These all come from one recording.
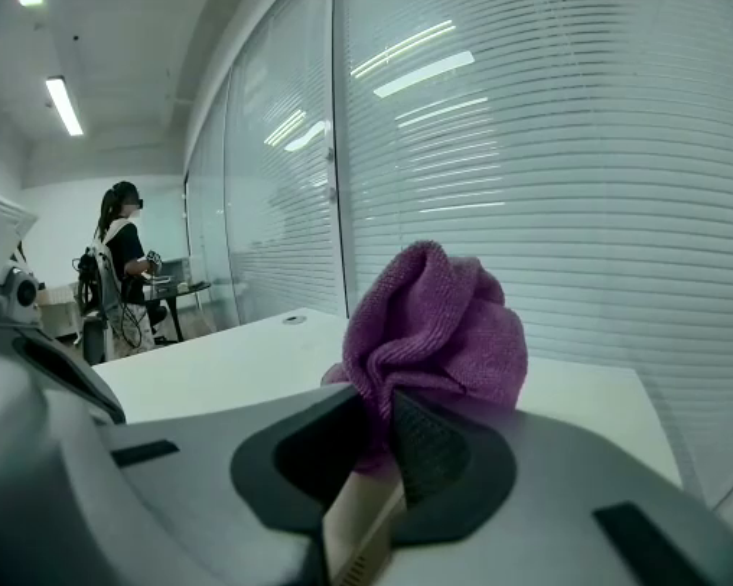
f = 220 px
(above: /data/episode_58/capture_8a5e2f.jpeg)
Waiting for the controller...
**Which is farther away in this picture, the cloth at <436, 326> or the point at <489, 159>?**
the point at <489, 159>

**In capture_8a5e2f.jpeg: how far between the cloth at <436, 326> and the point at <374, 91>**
58.3 cm

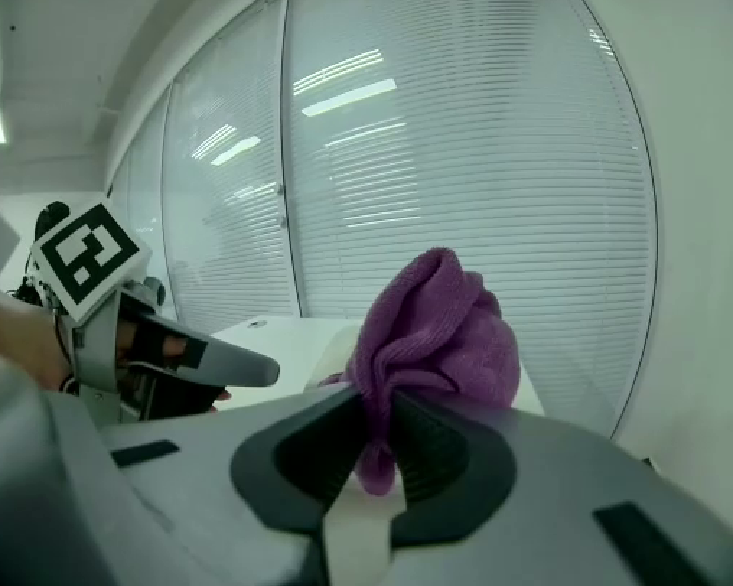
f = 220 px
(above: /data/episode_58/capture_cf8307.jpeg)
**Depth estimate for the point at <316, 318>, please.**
69.4 cm

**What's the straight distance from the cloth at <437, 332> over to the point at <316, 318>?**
63.7 cm

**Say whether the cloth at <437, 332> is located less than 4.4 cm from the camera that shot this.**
no

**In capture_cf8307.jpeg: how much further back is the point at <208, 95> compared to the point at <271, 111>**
10.8 cm

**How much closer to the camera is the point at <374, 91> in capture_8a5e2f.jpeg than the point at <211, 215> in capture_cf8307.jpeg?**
44.4 cm

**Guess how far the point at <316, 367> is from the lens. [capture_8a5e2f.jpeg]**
36.7 cm

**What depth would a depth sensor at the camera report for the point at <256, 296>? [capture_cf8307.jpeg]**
82.3 cm

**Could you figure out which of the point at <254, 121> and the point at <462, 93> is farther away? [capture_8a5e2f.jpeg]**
the point at <254, 121>

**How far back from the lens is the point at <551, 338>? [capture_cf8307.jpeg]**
47.7 cm

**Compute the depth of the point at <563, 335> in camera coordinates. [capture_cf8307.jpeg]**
46.3 cm

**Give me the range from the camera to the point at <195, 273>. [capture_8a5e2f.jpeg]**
174.8 cm

